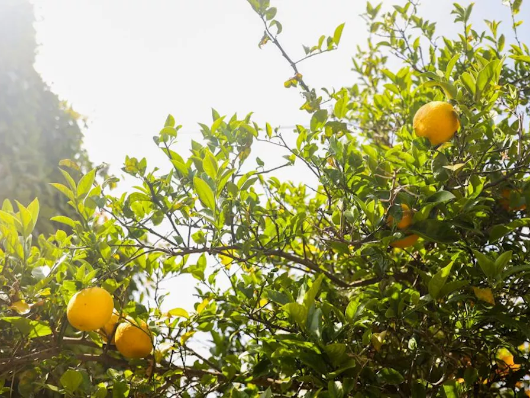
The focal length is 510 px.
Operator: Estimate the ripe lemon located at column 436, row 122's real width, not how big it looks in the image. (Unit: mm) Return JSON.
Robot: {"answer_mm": 70}
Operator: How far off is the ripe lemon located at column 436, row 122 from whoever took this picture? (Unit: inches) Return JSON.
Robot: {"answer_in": 31.1}
